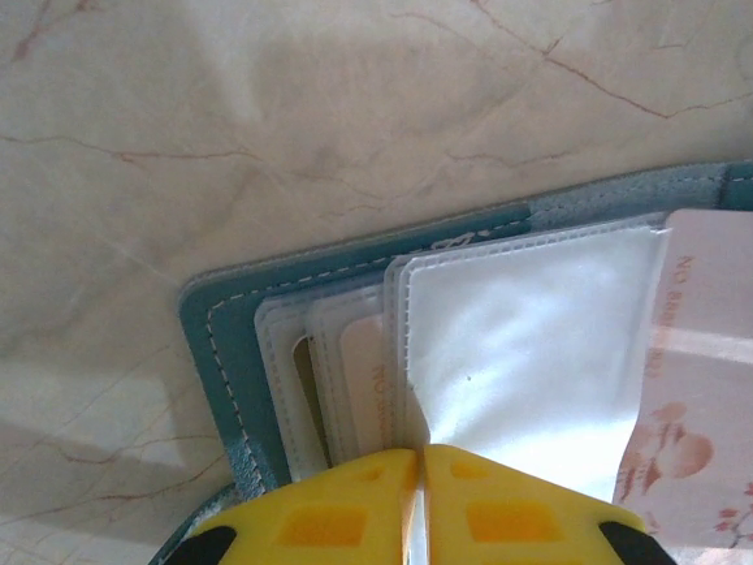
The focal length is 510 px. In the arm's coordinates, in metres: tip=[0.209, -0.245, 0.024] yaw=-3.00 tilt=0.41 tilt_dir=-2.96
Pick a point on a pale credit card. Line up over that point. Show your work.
Pale credit card: at (726, 465)
Where the gripper would land: (392, 436)
Gap right in the picture ~ 0.071 m
Gap up in the picture ~ -0.015 m
Picture right, in the arm's axes = (cos(yaw), sin(yaw)) = (cos(-3.00), sin(-3.00)) = (-0.990, -0.141)
Picture up, in the arm's axes = (-sin(yaw), cos(yaw)) = (0.141, -0.990)
Move = gap right * picture right + gap up * picture up = 0.071 * (-0.990, -0.141) + (-0.015) * (0.141, -0.990) = (-0.072, 0.005) m
Goal = tip + move = (0.209, -0.245) + (-0.072, 0.005) = (0.137, -0.240) m
Distance to move = sqrt((-0.072)**2 + 0.005**2) = 0.072 m
Lined up already (within 0.02 m)? 0.072 >= 0.02, so no
